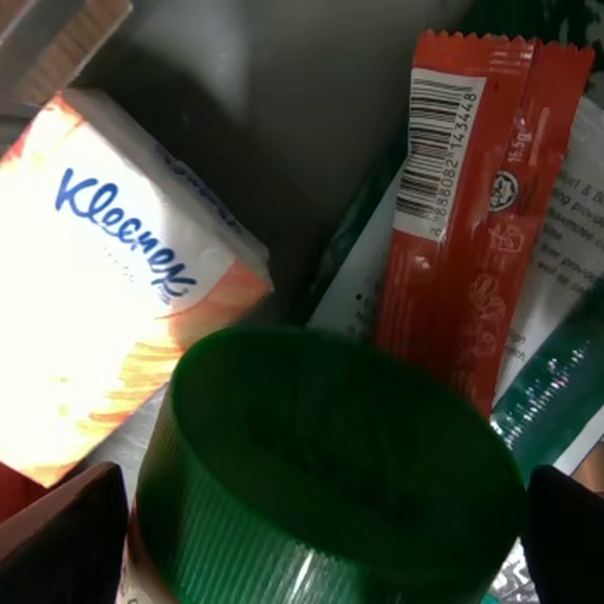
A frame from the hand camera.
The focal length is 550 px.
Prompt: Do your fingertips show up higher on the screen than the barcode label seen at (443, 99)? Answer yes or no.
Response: no

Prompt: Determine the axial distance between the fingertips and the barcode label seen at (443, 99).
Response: about 2in

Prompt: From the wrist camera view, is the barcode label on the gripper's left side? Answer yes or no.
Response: no

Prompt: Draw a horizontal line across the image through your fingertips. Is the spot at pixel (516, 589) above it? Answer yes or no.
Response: no

